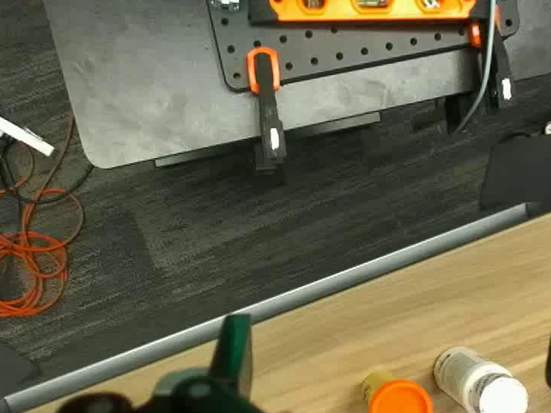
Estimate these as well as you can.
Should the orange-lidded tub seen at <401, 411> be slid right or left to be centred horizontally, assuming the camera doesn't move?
left
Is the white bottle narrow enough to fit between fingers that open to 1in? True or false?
false
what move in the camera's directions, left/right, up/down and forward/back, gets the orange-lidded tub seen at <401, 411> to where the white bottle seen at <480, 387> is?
right 2.3in / up 0.9in / back 0.7in
